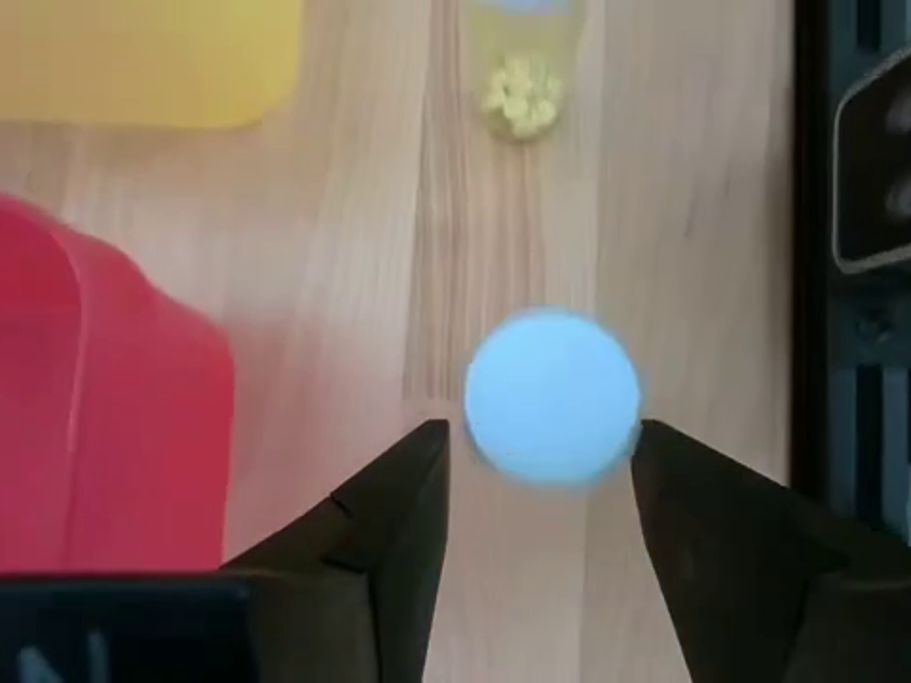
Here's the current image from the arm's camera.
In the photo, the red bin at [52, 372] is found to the left of the gripper.
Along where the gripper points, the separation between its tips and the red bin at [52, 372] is 4.7 centimeters.
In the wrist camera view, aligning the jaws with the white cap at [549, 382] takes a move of 0.1 centimeters right and 1.6 centimeters up.
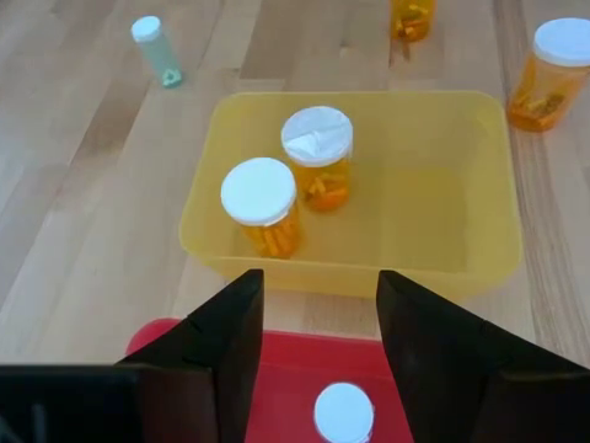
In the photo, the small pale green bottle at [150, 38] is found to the left of the gripper.
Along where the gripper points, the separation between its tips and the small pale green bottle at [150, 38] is 28.6 centimeters.
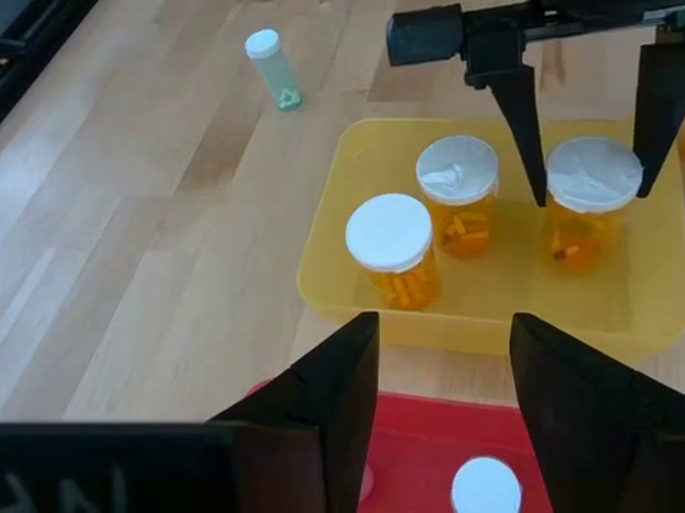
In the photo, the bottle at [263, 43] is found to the left of the gripper.
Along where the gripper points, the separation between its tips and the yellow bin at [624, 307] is 14.7 centimeters.
